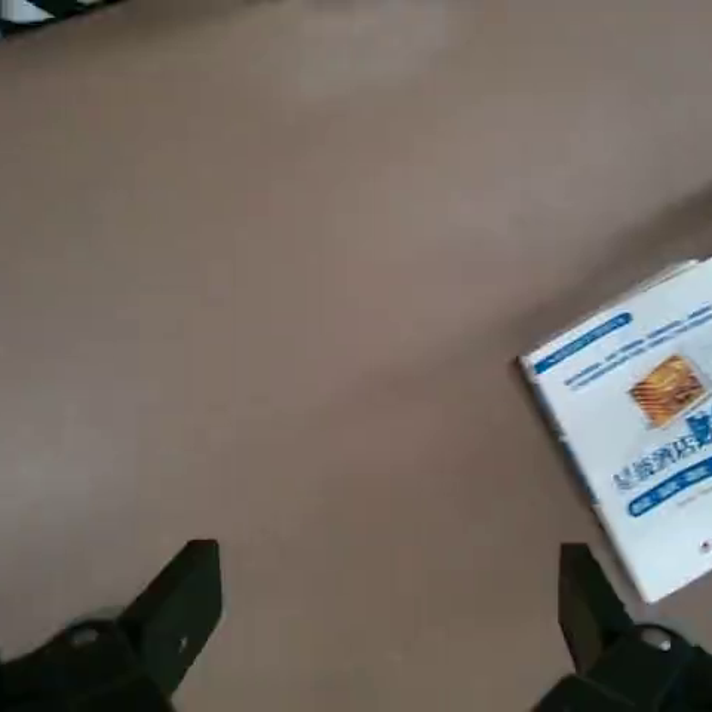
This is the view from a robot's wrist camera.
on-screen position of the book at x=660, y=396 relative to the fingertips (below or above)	above
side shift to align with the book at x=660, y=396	right: 193 mm
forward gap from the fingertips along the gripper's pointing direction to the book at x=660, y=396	308 mm
